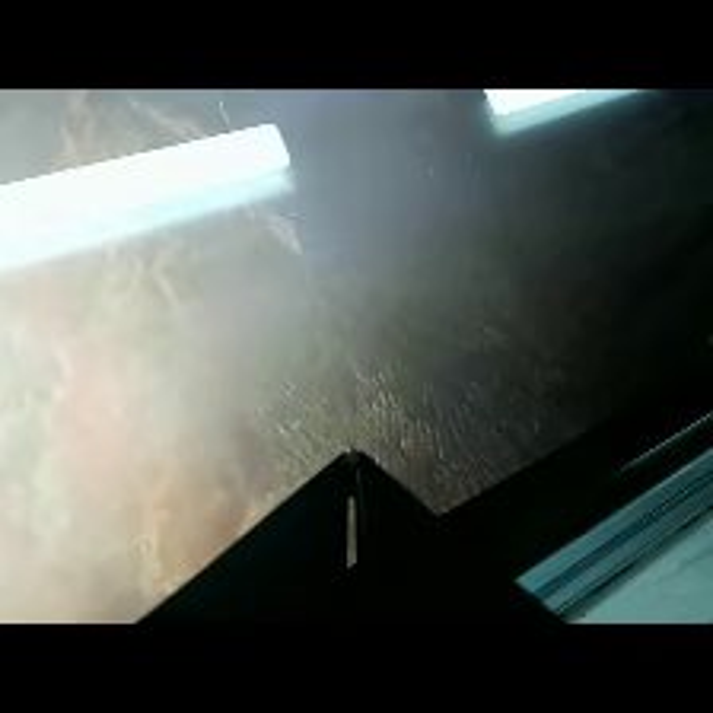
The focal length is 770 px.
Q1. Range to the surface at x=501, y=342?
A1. 53.1 cm

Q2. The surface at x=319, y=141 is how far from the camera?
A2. 50.3 cm

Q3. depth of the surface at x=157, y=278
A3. 44.3 cm

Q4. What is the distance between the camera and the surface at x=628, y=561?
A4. 53.9 cm

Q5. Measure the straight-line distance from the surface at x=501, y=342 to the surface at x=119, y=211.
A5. 26.6 cm

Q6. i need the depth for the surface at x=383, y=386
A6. 48.7 cm

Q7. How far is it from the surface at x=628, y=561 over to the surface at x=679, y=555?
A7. 4.8 cm

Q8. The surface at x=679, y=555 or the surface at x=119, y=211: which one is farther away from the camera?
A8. The surface at x=679, y=555

